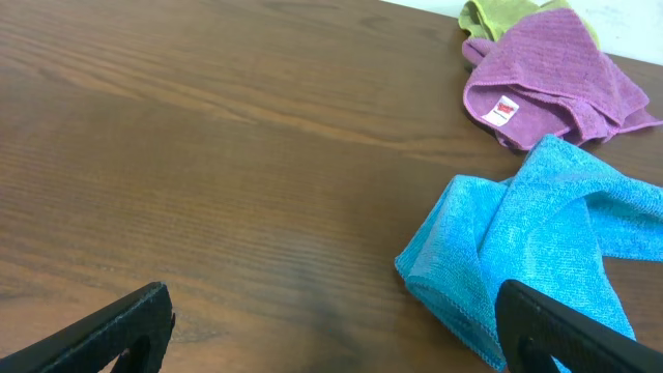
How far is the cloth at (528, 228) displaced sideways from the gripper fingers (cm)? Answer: Right: 12.9 cm.
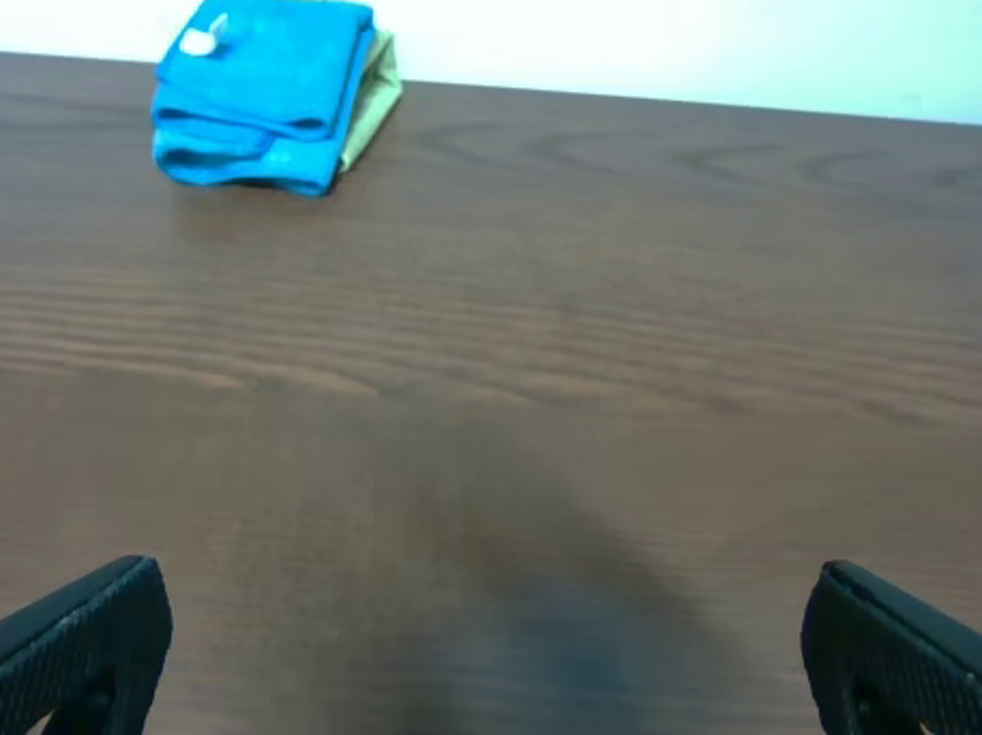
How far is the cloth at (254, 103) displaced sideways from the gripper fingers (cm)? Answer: Left: 14.1 cm.
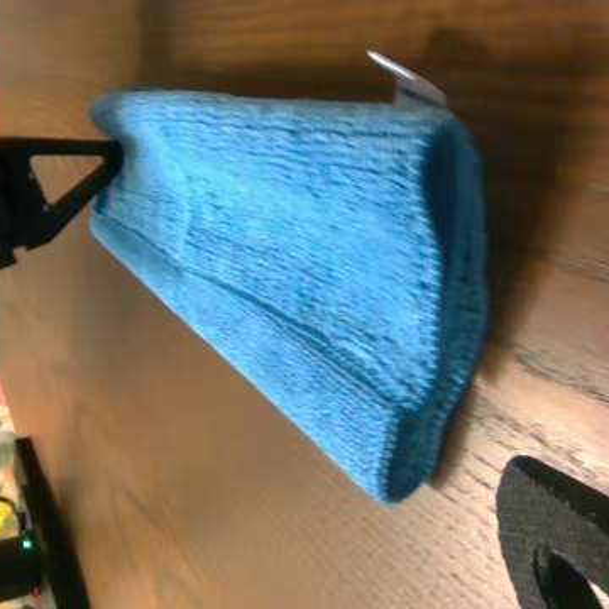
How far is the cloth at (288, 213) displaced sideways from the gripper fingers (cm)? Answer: Right: 2.1 cm.
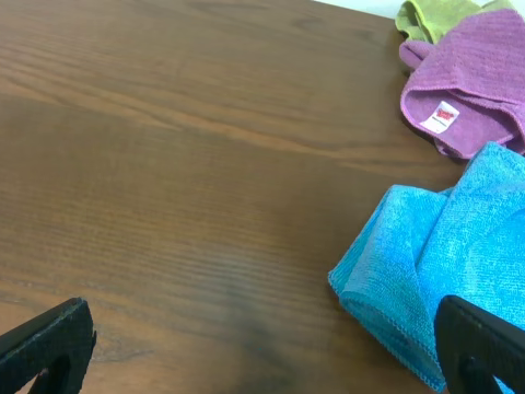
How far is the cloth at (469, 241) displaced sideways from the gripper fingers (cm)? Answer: Right: 12.9 cm.
